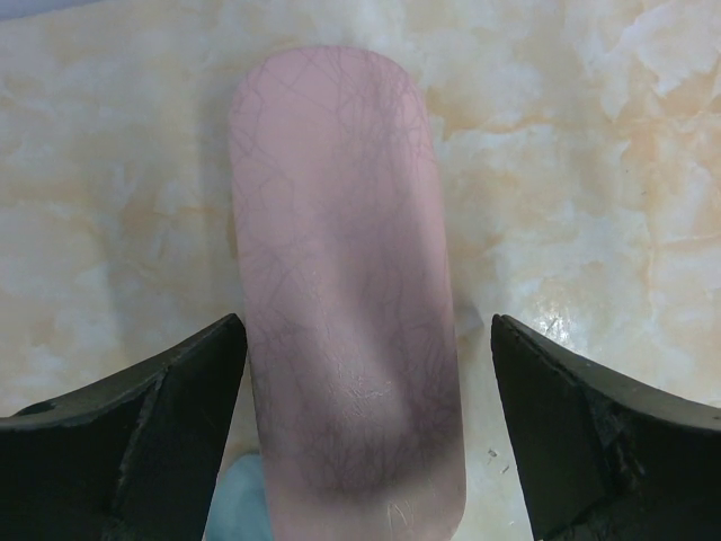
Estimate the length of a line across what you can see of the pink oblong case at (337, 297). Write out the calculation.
Real size: about 5.5 cm
Edge pixels: (245, 306), (448, 287)
Size in the image = sqrt((448 - 245)^2 + (306 - 287)^2) = 204 px
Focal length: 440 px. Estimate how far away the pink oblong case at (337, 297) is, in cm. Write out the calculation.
Depth = focal length * real size / size in the image = 440 * 5.5 / 204 = 11.9 cm
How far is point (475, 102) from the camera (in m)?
0.153
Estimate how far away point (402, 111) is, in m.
0.120
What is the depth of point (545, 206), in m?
0.155
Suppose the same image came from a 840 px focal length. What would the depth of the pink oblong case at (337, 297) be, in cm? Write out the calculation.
Depth = focal length * real size / size in the image = 840 * 5.5 / 204 = 22.6 cm
